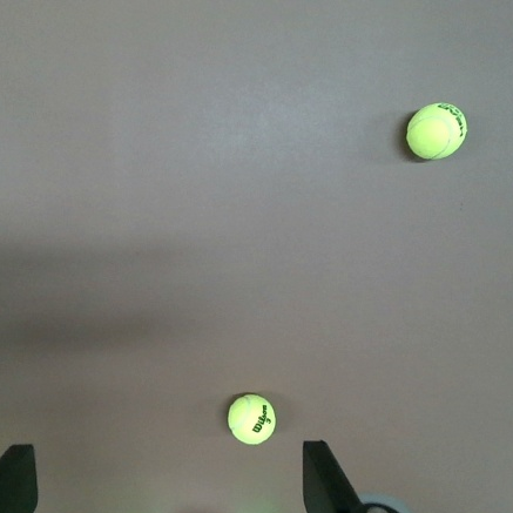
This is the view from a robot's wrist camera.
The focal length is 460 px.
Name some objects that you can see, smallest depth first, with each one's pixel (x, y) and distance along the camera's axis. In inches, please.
yellow tennis ball: [437, 130], 21.5 in
yellow tennis ball: [251, 418], 25.2 in

